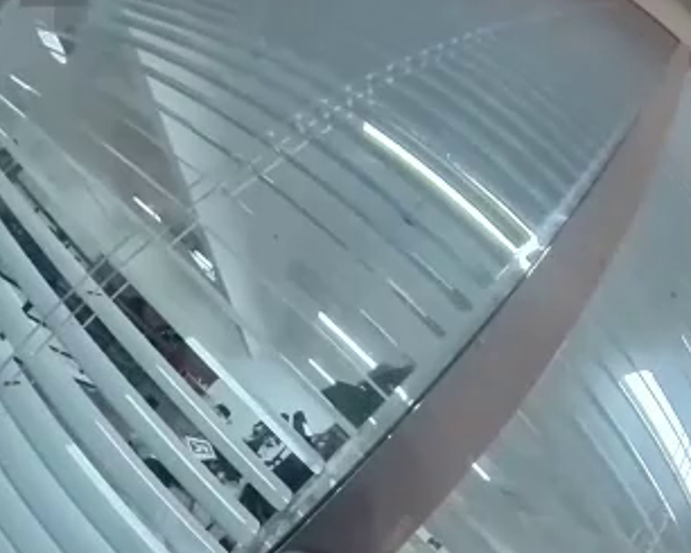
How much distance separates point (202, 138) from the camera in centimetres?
19.1

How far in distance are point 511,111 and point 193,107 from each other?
20.0 centimetres

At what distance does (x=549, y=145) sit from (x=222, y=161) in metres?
0.198

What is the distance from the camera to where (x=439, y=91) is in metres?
0.226

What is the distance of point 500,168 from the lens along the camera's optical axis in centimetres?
19.8

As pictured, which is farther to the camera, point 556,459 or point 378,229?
point 378,229

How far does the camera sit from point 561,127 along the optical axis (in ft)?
0.761

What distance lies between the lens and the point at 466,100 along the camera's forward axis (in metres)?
0.225

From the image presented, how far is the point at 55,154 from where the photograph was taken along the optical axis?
0.182 m

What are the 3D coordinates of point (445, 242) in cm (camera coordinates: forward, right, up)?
(16.7, 4.7, 1.7)

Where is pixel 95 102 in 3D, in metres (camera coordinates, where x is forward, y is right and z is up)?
(0.206, -0.163, 0.135)

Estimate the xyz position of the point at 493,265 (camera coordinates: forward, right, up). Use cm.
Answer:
(16.4, 6.9, 0.8)

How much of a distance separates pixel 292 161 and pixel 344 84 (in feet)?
0.250

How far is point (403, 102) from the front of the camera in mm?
216

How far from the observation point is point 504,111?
0.226m

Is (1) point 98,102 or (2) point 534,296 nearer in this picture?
(2) point 534,296

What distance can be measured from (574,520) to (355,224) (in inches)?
6.39

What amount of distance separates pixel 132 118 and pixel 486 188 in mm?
212

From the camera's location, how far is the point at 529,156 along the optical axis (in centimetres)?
20.8

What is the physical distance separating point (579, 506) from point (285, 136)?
0.754 ft
